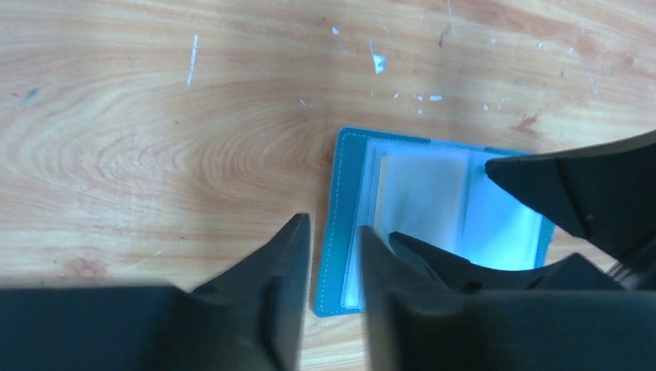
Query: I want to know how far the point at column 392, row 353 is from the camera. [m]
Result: 0.062 m
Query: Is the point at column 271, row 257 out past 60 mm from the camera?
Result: yes
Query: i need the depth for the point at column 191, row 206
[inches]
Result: 6.6 in
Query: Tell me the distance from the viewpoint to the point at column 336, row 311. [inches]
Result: 7.8 in
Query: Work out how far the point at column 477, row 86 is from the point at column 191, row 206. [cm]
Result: 17.7 cm
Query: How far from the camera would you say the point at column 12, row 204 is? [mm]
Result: 144 mm
